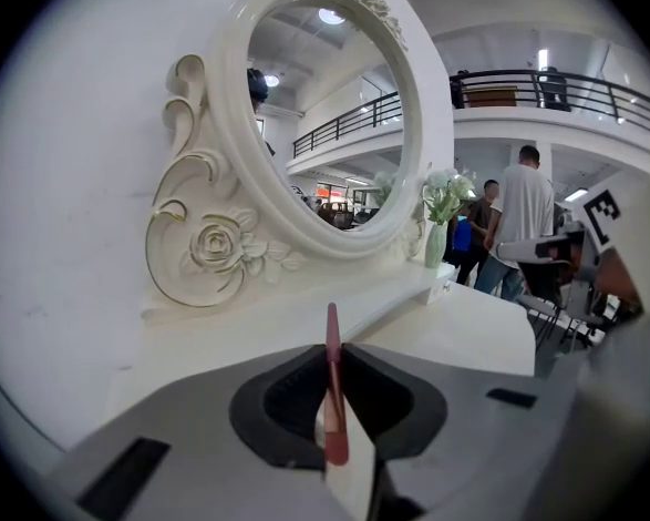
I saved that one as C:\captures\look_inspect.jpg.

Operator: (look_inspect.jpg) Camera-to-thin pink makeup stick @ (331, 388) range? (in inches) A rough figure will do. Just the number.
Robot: 4
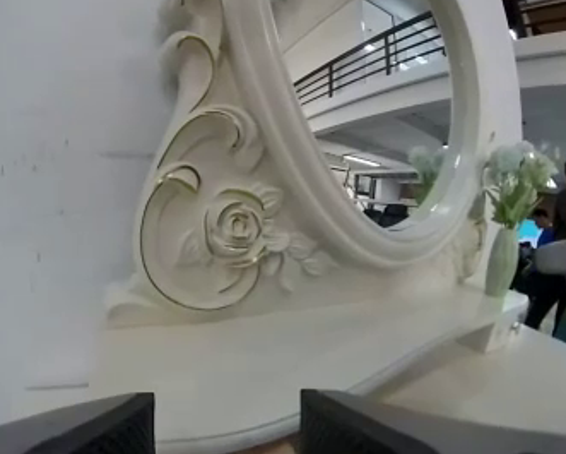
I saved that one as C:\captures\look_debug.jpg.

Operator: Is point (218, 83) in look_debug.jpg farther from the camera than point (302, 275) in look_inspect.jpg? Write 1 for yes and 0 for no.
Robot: 0
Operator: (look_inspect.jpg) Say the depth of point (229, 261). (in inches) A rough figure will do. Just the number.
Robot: 7
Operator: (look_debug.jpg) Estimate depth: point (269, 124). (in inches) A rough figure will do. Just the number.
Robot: 9
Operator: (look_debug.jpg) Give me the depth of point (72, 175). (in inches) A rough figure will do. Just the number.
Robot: 8
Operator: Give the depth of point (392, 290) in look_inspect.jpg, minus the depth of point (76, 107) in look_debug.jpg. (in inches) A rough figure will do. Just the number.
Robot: 4
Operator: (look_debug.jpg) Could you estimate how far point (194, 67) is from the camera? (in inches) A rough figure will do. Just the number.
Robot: 8
